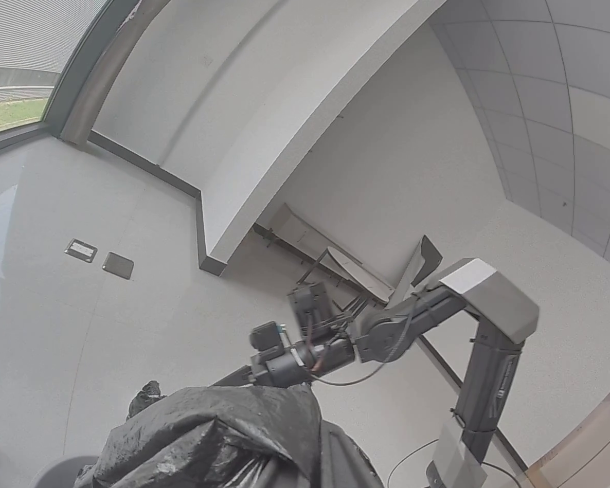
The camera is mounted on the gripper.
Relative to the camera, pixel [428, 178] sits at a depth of 3.2 meters.
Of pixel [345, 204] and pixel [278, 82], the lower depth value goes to pixel [278, 82].
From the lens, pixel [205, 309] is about 1.2 meters away.
